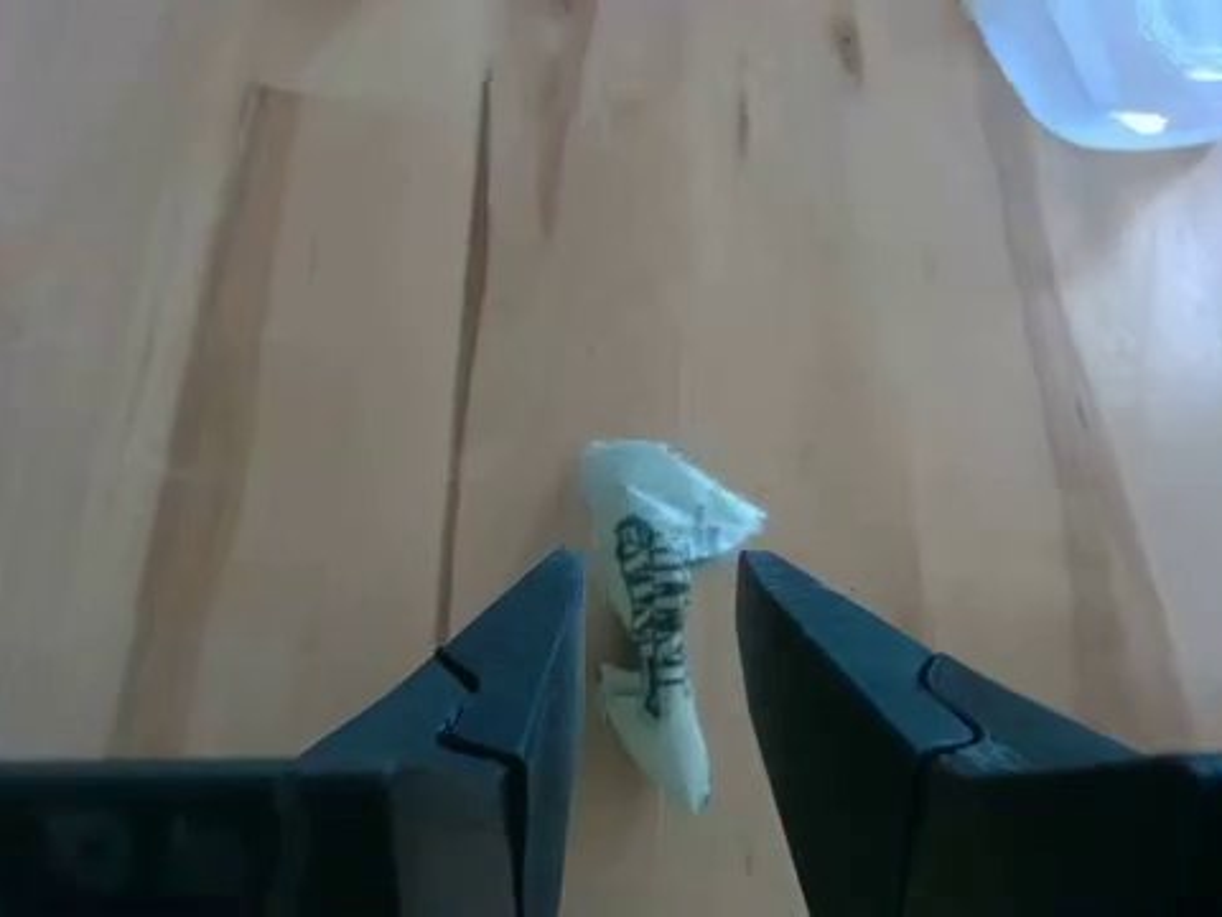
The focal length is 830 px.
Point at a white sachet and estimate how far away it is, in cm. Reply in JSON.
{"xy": [670, 520], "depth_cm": 13.0}
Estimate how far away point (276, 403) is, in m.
0.134
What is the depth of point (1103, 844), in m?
0.044
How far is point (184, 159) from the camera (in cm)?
14.4
